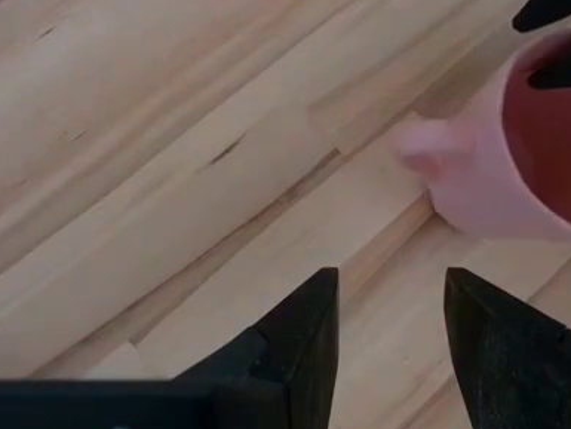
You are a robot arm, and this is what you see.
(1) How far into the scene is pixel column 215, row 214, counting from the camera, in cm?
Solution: About 27.5 centimeters.
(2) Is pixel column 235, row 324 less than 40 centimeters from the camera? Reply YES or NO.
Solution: YES.
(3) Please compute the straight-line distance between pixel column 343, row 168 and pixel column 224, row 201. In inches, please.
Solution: About 2.7 inches.
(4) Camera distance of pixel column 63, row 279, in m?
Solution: About 0.272 meters.
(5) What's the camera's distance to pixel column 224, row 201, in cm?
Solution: About 27.5 centimeters.
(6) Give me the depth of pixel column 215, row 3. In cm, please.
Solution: About 27.8 centimeters.
